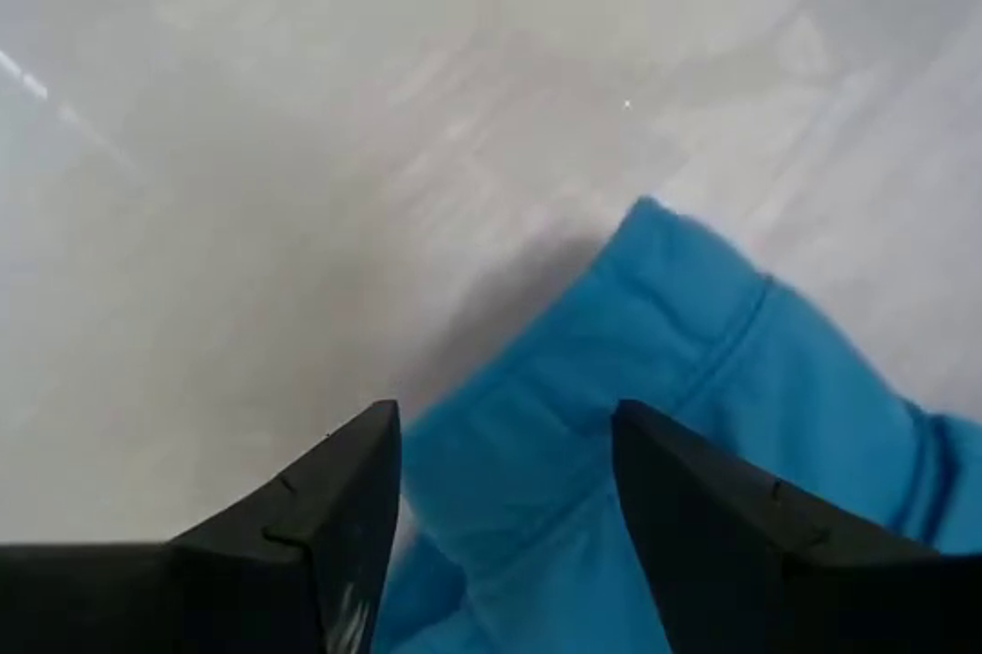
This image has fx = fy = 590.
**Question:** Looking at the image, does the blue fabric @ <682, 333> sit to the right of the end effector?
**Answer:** Yep

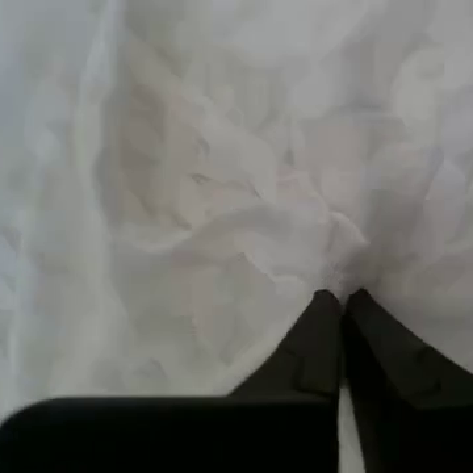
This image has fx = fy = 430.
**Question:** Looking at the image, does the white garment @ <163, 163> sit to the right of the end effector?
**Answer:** Nope

